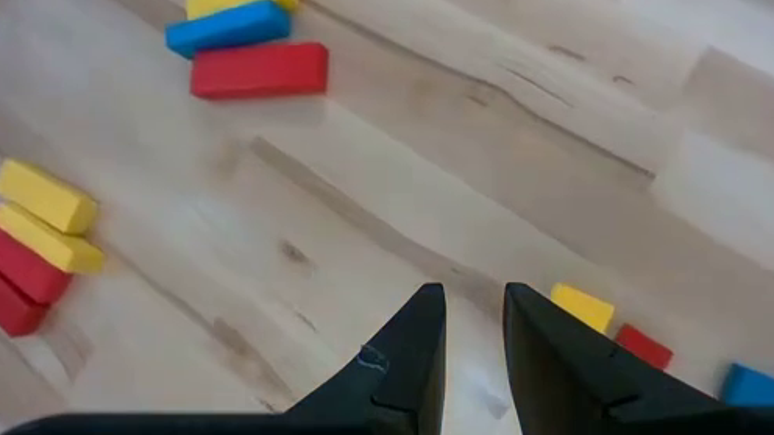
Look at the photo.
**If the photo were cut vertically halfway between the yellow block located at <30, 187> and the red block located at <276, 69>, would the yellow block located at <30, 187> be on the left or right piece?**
Left

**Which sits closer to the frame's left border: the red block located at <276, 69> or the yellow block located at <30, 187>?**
The yellow block

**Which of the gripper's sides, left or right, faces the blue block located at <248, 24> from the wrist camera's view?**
Left

